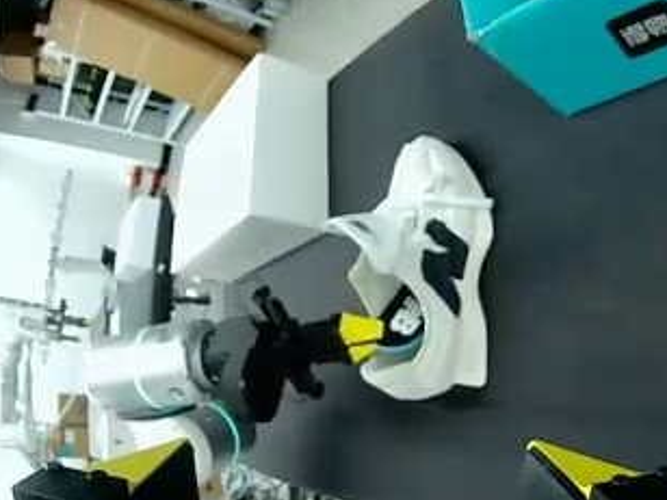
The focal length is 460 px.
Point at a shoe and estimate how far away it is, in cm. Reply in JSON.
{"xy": [425, 241], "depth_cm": 44.5}
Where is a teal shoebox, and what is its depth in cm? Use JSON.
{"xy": [655, 16], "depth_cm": 24.8}
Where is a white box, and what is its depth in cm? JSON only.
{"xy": [256, 176], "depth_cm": 63.6}
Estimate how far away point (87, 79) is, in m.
3.727
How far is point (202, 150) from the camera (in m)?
0.850
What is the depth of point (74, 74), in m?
3.579
